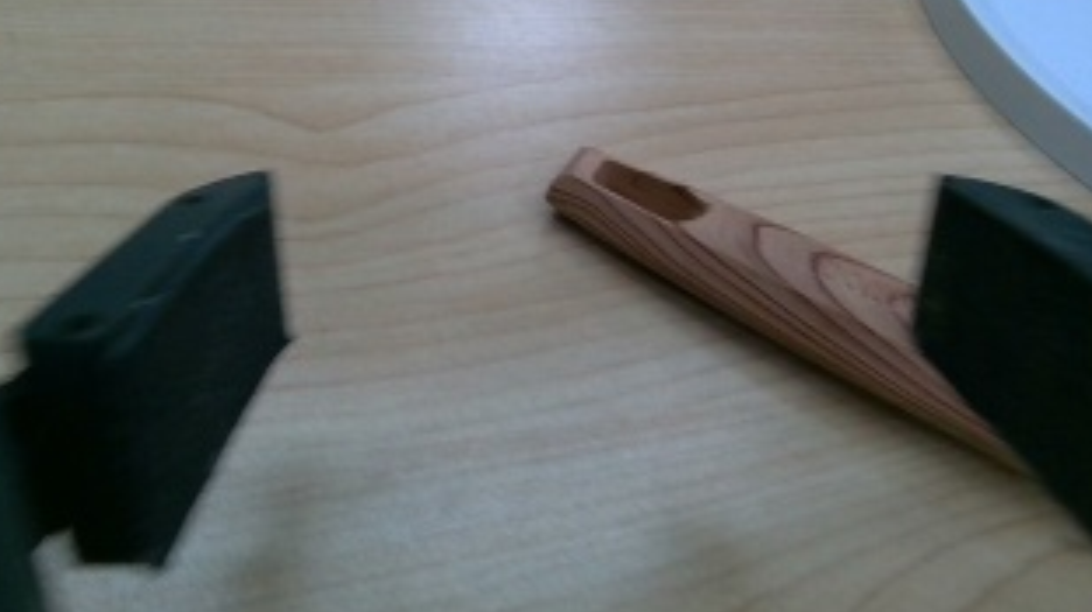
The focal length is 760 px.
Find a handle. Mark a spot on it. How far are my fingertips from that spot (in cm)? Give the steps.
Where the fingertips would meet: at (589, 213), depth ~ 11.2 cm
Handle: at (827, 306), depth ~ 13.7 cm
Forward = object depth - fingertip depth = 13.7 - 11.2 = 2.5 cm
Right of the fingertips ~ 4.5 cm
Down from the fingertips ~ 1.7 cm
Distance = sqrt(forward**2 + right**2 + down**2) = sqrt(2.5**2 + 4.5**2 + 1.7**2) = 5.4 cm
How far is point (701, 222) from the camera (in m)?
0.15
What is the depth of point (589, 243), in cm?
15.7
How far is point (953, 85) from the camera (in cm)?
21.0
